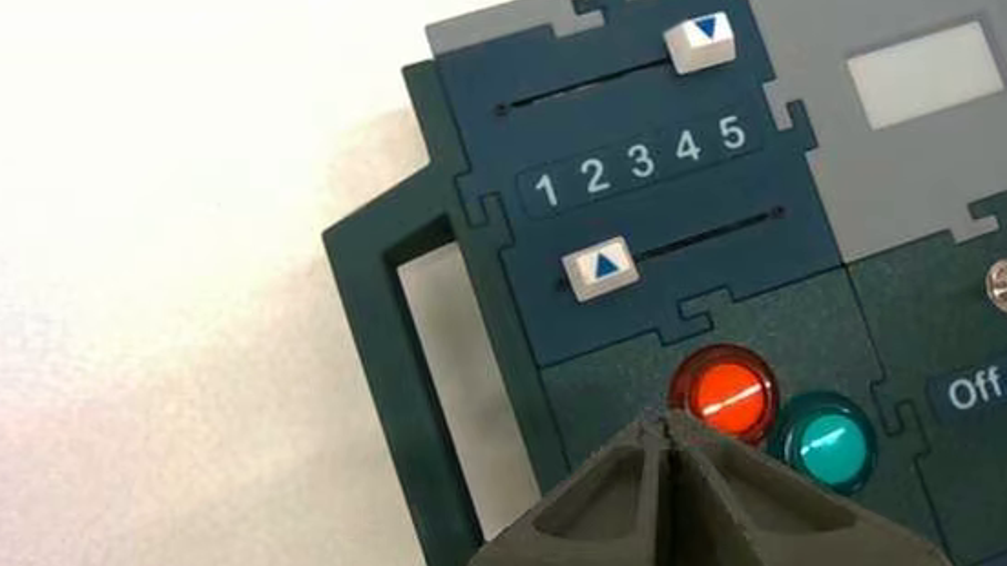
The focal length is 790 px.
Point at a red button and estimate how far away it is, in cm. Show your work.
Location: (725, 382)
Opposite edges: (680, 364), (776, 412)
Apparent span = √((776 − 680)² + (412 − 364)²) = 107 px
True span ≈ 3.1 cm
Distance = focal length × true span ÷ apparent span = 790 × 3.1 ÷ 107 = 22.9 cm
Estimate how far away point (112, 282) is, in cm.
30.3
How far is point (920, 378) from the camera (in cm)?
24.1
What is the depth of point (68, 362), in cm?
29.8
